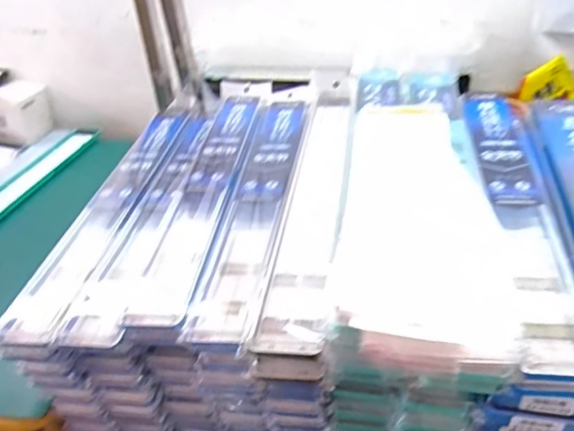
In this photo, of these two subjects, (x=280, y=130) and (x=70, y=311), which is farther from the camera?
(x=280, y=130)

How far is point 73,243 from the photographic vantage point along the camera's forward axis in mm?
529

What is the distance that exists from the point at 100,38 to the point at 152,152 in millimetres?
488

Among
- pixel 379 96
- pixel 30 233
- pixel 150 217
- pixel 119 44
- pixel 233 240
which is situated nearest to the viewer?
pixel 233 240

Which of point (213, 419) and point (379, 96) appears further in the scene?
point (379, 96)

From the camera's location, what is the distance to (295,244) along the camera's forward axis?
1.454ft

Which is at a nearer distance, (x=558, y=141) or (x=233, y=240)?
(x=233, y=240)

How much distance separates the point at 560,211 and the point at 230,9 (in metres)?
0.636

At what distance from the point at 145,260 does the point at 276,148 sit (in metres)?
0.226

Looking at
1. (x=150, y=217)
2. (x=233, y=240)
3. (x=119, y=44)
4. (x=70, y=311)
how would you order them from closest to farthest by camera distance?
1. (x=70, y=311)
2. (x=233, y=240)
3. (x=150, y=217)
4. (x=119, y=44)

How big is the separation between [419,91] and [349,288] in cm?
31.5

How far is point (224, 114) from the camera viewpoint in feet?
2.313

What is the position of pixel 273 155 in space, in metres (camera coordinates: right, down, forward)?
(-0.015, -0.072, 0.596)

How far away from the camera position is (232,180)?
0.558 m

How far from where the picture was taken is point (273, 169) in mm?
566

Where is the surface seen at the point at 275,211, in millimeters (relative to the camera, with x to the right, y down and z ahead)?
(-10, -4, 500)

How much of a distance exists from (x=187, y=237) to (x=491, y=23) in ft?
2.136

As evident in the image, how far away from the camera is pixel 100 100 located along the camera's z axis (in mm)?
1066

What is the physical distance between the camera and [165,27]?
744 millimetres

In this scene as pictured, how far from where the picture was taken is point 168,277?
437 millimetres

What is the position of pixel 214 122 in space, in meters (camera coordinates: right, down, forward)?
(-0.098, -0.127, 0.681)

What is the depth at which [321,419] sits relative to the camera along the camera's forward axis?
17.09 inches

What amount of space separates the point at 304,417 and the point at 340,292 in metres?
0.139
